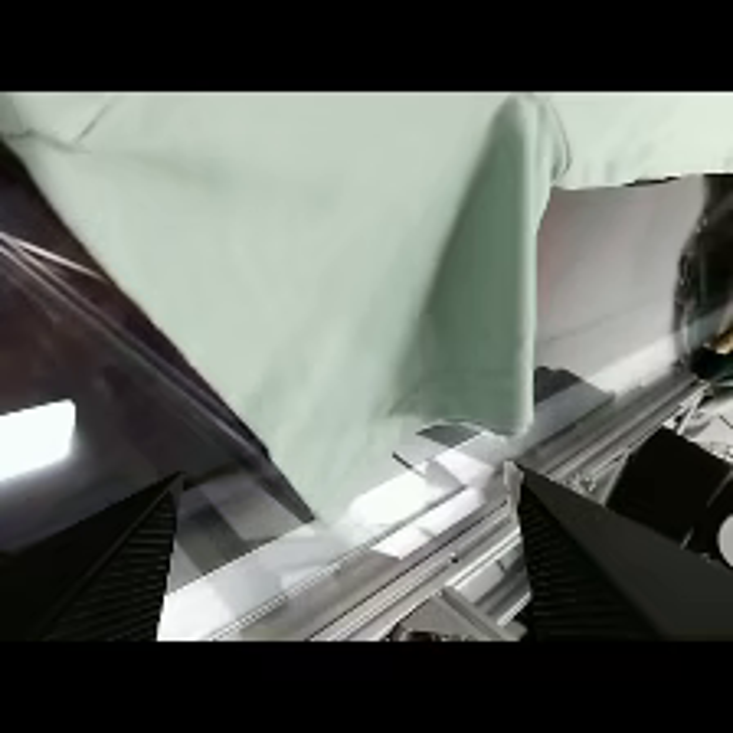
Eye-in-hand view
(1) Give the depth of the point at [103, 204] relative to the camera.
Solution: 16.5 centimeters
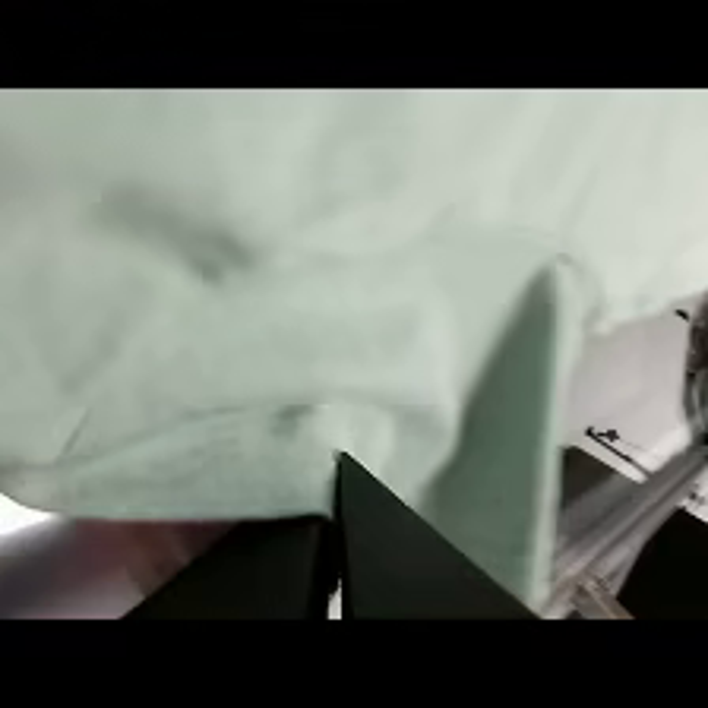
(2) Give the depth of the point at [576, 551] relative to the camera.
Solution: 54.4 centimeters
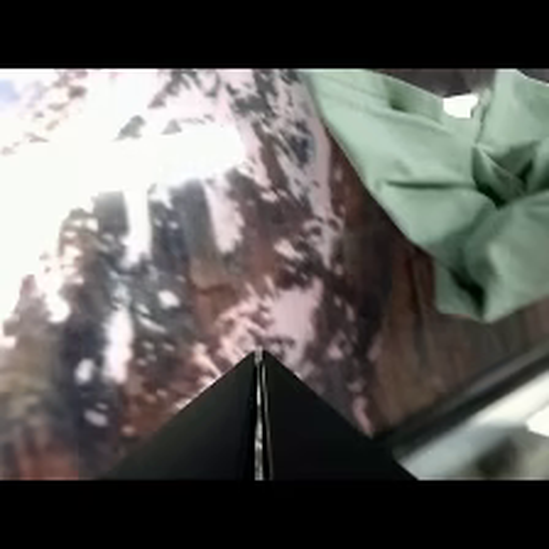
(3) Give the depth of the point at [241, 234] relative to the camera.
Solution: 48.4 centimeters
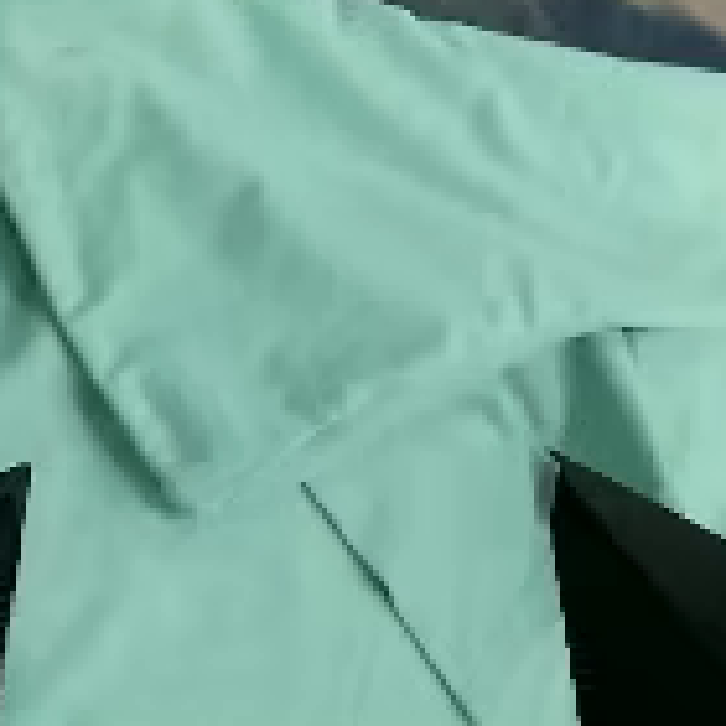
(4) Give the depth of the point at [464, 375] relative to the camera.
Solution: 43.5 centimeters
